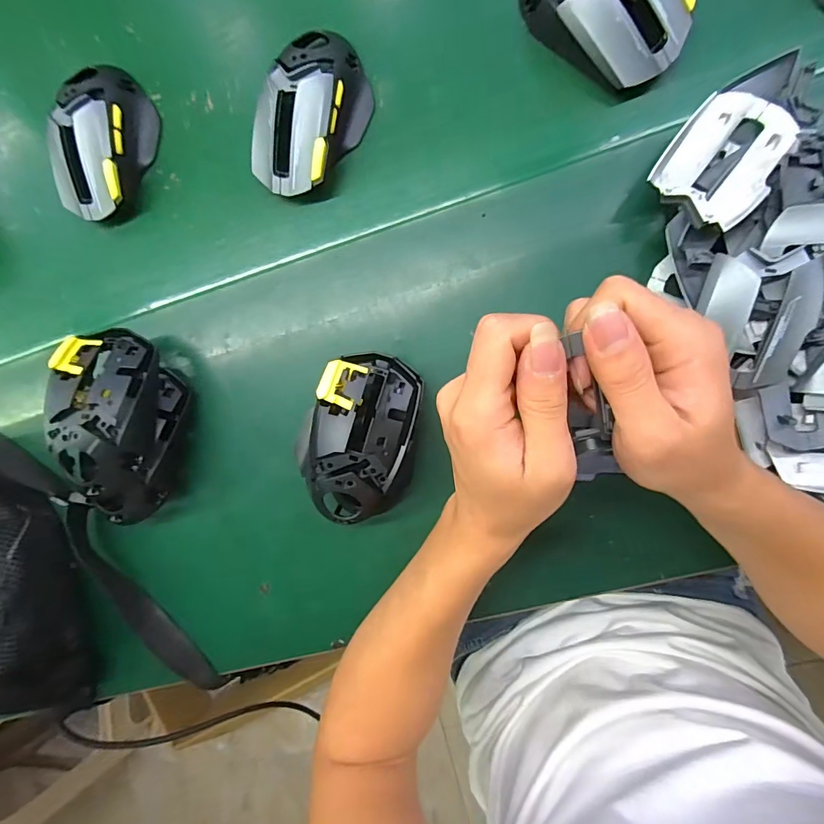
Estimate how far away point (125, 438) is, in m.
0.289
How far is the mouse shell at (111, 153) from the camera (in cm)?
34.4
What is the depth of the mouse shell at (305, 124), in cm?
31.6
